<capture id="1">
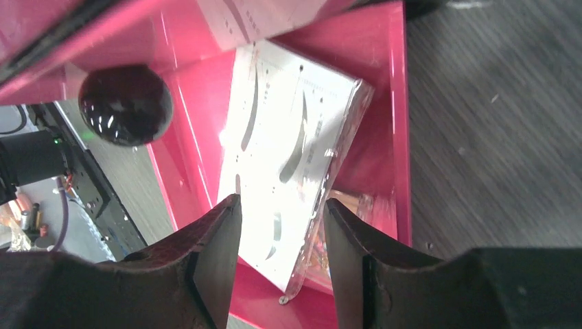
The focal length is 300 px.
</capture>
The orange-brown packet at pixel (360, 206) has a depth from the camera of 153 mm.
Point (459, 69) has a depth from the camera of 124 mm.
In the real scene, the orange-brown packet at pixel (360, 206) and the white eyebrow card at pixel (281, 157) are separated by 49 mm, point to point.
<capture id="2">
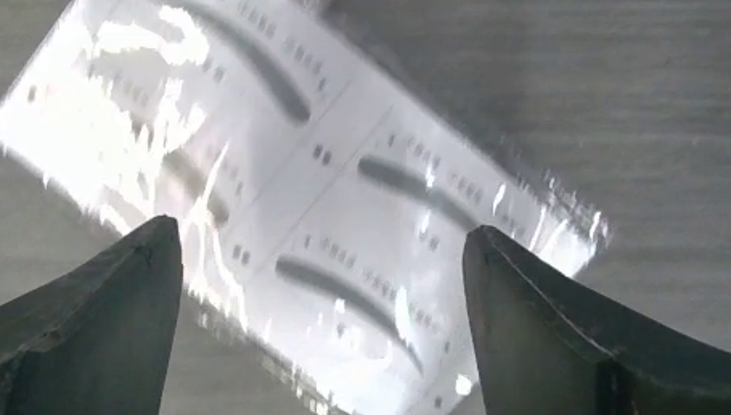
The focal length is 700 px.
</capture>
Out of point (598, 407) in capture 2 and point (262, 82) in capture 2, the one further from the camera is point (262, 82) in capture 2.
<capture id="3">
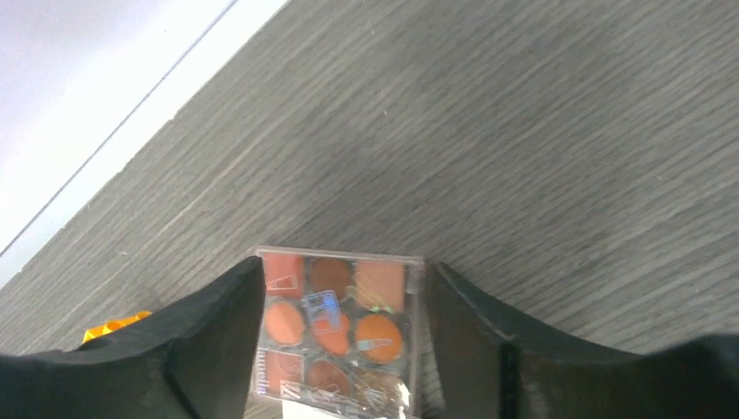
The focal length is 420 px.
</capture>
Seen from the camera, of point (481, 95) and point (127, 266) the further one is point (127, 266).
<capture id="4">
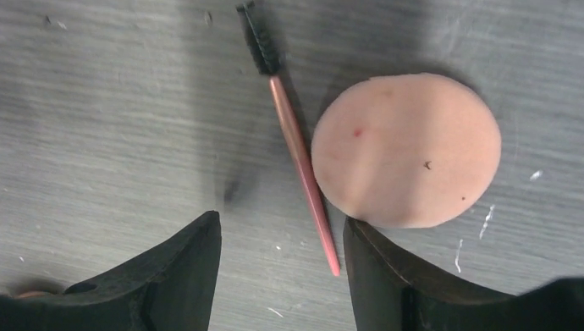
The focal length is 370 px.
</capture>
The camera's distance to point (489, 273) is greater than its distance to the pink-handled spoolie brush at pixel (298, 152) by 24 mm.
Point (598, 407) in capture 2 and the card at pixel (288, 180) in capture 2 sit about 126 mm from each other.
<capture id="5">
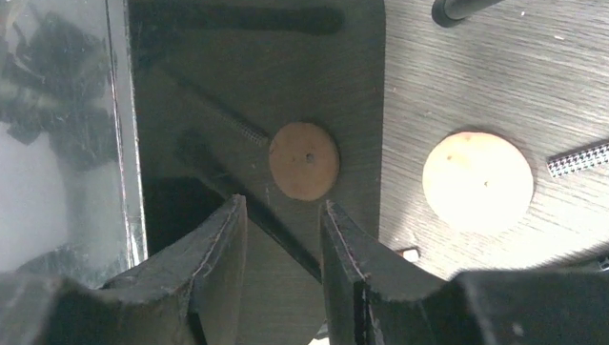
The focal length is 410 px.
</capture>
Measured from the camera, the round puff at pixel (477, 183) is 237 mm away.
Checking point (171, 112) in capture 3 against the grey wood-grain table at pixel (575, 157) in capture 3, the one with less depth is the grey wood-grain table at pixel (575, 157) in capture 3.
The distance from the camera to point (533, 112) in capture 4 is 113 mm.
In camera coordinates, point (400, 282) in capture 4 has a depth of 78 mm.
